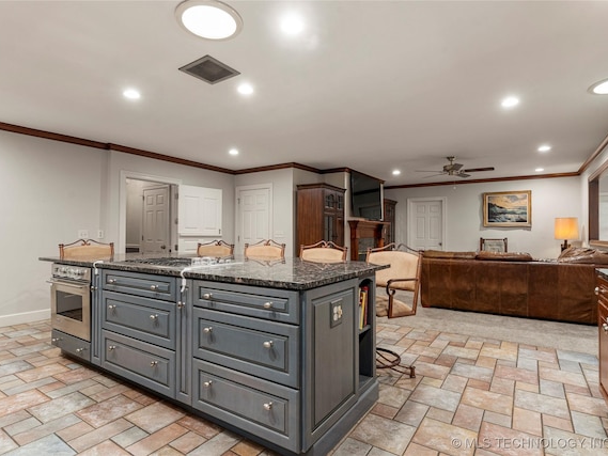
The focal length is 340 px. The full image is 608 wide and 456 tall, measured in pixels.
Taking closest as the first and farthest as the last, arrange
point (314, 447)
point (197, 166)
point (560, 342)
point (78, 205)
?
point (314, 447)
point (560, 342)
point (78, 205)
point (197, 166)

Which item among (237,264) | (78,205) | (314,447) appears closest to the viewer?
(314,447)

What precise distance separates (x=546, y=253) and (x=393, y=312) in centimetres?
695

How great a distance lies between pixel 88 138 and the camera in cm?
457

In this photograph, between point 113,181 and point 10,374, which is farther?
point 113,181

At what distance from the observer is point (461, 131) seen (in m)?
4.20

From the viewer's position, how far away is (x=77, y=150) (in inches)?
181

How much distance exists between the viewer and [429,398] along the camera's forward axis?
2.25m

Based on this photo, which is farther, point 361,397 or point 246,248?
point 246,248

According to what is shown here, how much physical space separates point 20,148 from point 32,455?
3.81m

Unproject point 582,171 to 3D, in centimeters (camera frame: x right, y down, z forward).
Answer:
(552, -112, 674)

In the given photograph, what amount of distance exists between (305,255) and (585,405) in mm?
2254

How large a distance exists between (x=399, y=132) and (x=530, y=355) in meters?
2.77

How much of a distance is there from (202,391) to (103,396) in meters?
0.89

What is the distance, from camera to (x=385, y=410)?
2.10m

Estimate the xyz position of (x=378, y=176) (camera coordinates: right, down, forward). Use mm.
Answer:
(1672, -1147, 7611)

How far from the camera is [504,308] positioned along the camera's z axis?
437 centimetres

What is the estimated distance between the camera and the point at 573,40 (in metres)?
2.18

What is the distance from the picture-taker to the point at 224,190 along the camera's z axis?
6.77 metres

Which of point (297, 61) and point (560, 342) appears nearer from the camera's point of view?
point (297, 61)

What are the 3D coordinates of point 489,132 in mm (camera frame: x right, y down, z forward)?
(2322, -1188, 4250)

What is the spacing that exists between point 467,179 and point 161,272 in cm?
773

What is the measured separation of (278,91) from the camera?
302cm
